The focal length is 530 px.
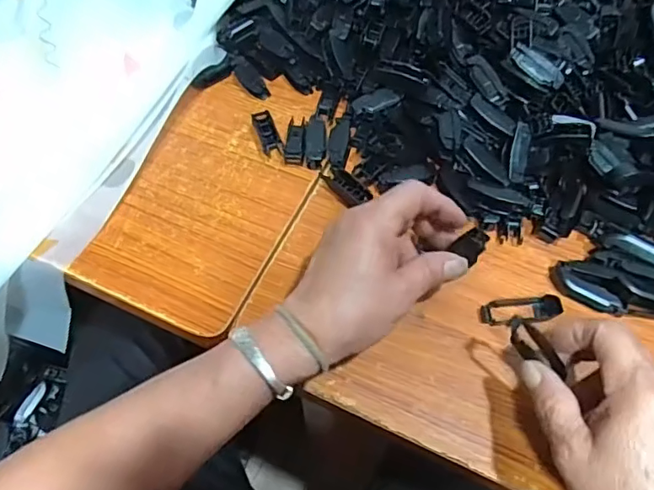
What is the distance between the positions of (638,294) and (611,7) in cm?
31.3

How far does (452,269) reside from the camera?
0.345m

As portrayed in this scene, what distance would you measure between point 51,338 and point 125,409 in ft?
0.848

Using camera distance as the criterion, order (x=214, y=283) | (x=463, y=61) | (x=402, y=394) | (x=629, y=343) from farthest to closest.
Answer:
(x=463, y=61) → (x=214, y=283) → (x=402, y=394) → (x=629, y=343)

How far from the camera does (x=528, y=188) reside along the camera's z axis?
416 millimetres

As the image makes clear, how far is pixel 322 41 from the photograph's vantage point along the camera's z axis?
0.477 meters

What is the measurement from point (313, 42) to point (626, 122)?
284mm

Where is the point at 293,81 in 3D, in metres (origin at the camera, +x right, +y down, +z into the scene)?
(-0.031, -0.155, 0.499)

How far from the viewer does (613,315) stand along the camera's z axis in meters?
0.388

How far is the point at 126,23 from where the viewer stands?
496 mm

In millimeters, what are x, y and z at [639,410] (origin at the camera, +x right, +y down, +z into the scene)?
(152, 81, 257)

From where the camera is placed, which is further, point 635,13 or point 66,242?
point 635,13

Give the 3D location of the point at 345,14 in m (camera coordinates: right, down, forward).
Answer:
(0.018, -0.215, 0.492)

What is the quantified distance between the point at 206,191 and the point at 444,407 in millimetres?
257

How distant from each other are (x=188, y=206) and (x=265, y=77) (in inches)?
5.89

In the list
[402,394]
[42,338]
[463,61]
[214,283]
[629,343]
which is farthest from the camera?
[42,338]

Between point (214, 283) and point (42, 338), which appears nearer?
point (214, 283)

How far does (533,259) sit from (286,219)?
200 millimetres

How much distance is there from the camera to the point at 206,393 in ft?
0.956

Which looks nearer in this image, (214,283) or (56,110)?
(214,283)

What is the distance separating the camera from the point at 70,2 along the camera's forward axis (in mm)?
454

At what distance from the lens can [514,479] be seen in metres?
0.337

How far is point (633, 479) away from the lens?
24.9 centimetres
